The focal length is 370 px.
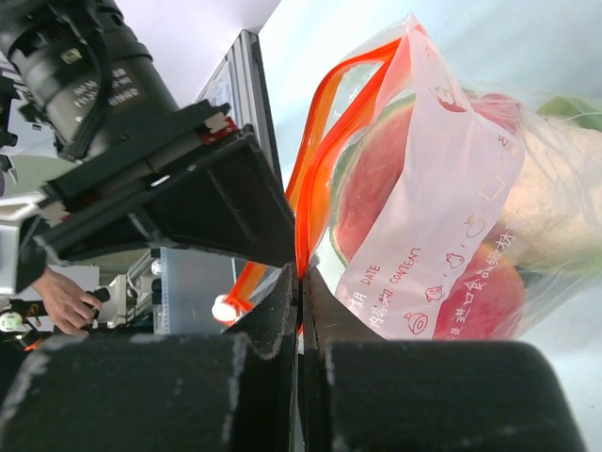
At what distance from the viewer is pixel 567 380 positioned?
0.259 meters

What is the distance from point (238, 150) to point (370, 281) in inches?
3.46

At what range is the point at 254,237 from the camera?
0.189m

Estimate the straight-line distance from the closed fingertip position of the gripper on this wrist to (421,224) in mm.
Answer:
58

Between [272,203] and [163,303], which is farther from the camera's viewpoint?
[163,303]

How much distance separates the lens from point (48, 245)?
0.147 meters

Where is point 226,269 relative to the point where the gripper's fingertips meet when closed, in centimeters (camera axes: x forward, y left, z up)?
(52.6, 14.4, -5.7)

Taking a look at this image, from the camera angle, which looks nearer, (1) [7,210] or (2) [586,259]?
(1) [7,210]

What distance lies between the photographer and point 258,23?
70.0 cm

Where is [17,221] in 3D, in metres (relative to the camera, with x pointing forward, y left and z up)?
(0.184, 0.146, 0.004)

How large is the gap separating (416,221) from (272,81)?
1.737 feet

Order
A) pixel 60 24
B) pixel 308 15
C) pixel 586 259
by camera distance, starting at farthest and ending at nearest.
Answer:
pixel 308 15 > pixel 586 259 > pixel 60 24

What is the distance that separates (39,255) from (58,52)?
10.7cm

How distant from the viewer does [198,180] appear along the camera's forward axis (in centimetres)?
17.3

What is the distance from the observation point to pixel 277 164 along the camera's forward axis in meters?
0.583

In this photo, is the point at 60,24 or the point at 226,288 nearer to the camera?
the point at 60,24

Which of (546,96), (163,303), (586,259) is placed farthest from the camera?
(163,303)

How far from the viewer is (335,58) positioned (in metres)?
0.491

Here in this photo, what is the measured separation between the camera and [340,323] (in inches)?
3.41

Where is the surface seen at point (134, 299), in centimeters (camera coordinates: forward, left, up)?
(111.6, 52.2, -21.5)

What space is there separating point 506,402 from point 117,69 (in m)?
0.194

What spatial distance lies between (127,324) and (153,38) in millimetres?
806

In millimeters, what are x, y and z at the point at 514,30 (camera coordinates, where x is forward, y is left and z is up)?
(311, -179, 170)

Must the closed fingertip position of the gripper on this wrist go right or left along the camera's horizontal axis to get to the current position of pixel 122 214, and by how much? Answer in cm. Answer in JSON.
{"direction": "left", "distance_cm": 7.8}

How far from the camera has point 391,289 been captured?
167mm

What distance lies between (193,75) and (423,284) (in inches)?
31.13

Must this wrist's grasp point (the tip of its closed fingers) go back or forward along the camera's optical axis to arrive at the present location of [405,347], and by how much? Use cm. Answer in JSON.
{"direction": "back", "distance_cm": 11.5}
